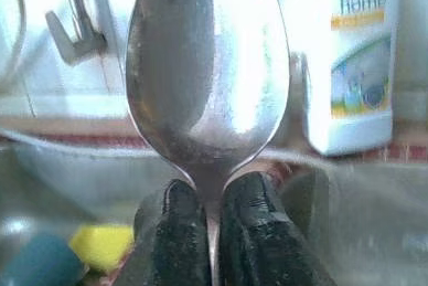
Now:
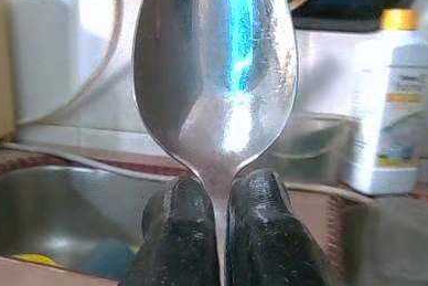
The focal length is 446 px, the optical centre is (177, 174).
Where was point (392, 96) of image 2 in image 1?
[339, 21]
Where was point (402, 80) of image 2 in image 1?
out of view
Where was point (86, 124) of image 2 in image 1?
[33, 90]
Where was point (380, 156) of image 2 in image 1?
[335, 104]
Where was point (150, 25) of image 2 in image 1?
moved
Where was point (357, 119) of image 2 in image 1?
[306, 56]
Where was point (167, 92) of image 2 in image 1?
moved
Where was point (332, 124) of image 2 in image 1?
hidden
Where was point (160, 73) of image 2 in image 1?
moved
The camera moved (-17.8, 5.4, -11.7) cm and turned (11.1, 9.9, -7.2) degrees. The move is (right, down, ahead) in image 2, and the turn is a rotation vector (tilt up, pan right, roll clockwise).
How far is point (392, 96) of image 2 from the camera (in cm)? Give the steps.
Same point in image 1: (339, 21)
Lens distortion: small
Corrected for the turn = (339, 21) rotated by (-11.1, -9.9, 7.2) degrees = (262, 132)
Shift in x = 262 - 392 = -130 px
Pixels from centre = 262 - 177 = 85 px
Depth = (focal length * move right - pixels from centre * move ahead) / shift = (446 * (-17.8) - 85 * (-11.7)) / (-130) = (-7938.8 - (-994.5)) / (-130) = -6944.3 / (-130) = 53.4 cm
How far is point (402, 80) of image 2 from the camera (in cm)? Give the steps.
Same point in image 1: out of view, so can't triangulate
Depth: about 52.5 cm
